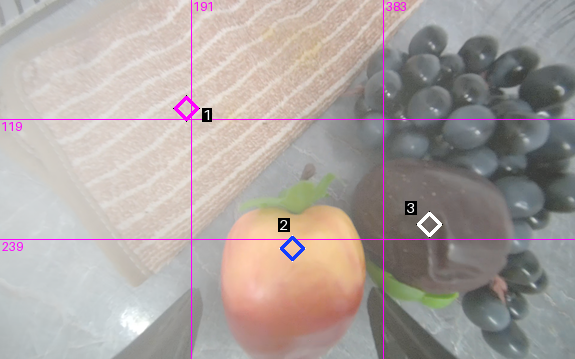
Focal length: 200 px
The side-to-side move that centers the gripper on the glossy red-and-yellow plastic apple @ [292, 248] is 3 millimetres right.
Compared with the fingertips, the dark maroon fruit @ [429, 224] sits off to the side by 53 millimetres right.
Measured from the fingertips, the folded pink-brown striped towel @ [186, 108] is 101 millimetres away.
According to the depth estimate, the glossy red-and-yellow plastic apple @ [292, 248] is 65 millimetres from the camera.
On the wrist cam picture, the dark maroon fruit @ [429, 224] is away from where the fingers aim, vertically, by 43 millimetres up.
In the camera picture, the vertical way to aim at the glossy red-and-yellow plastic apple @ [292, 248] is up.
